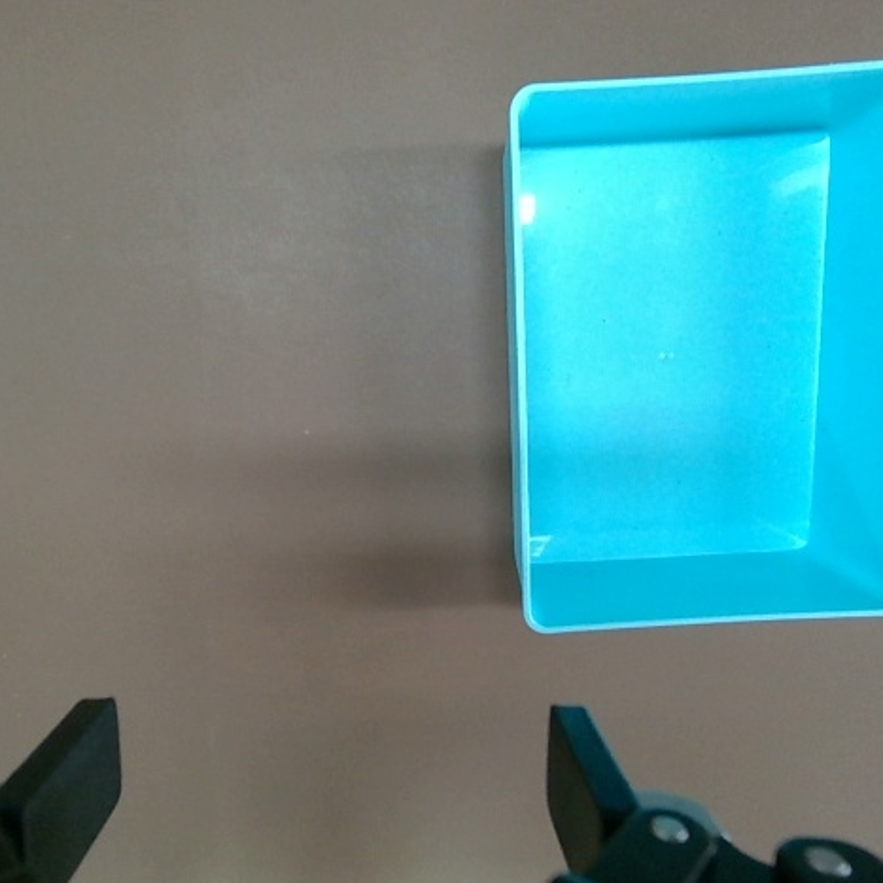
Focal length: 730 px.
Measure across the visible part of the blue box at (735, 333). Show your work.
Real size ≈ 31.9 cm
Edge pixels: (729, 74), (743, 618)
Size in the image = √((743 - 729)² + (618 - 74)²) = 544 px
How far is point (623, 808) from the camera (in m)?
0.114
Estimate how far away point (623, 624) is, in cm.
45.2
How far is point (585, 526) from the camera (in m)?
0.547
